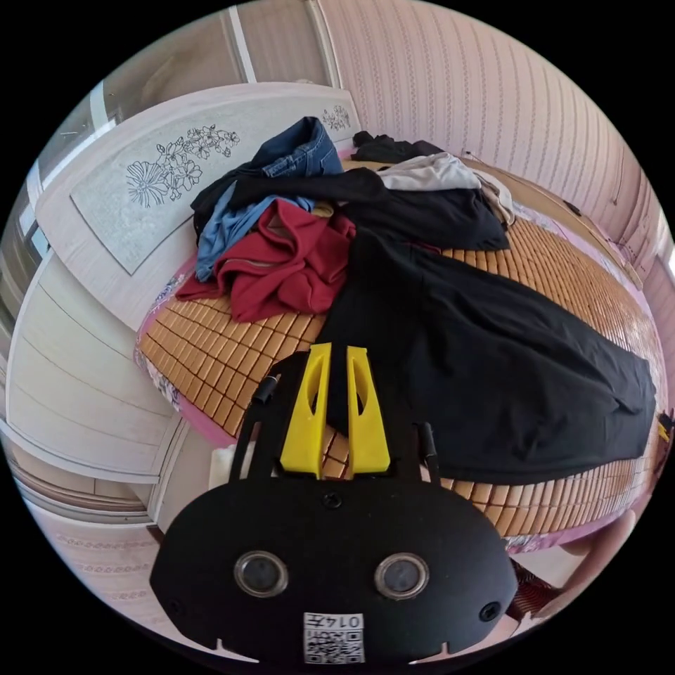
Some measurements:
Operator: Tell me how far into the scene the bamboo mat at [211, 358] sits, measured from the camera.
(a) 28cm (b) 6cm (c) 10cm (d) 17cm
Robot: a
Operator: Work out whether the spot at pixel [465, 252] or the black long pants at [507, 365] is the more distant one.
(a) the black long pants at [507, 365] (b) the spot at pixel [465, 252]
Robot: b
Operator: Quick one: the spot at pixel [296, 245] nearer the lens than the spot at pixel [274, 439]?
(a) No (b) Yes
Robot: a
Operator: distance camera the spot at pixel [463, 222]
(a) 16cm (b) 28cm
Robot: b
Operator: What distance separates the bamboo mat at [211, 358] from the spot at pixel [465, 252]?
(a) 25cm (b) 50cm (c) 99cm (d) 195cm
Robot: b
Operator: Can you tell how far the spot at pixel [222, 311] is from the camera?
(a) 15cm (b) 155cm (c) 33cm (d) 71cm
Robot: c
Operator: Is the spot at pixel [299, 326] less than 23cm from the camera?
(a) Yes (b) No
Robot: b
